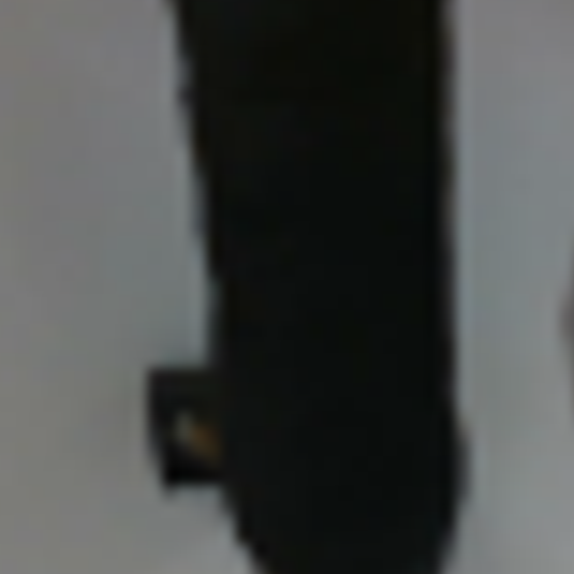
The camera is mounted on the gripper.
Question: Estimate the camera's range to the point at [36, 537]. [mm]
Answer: 350 mm.

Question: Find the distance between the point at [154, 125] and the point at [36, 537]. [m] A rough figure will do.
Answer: 0.11 m.

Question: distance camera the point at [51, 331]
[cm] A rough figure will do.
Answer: 32 cm.

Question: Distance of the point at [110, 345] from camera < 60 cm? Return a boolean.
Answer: True

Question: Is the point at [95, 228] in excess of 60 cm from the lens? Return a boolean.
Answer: False

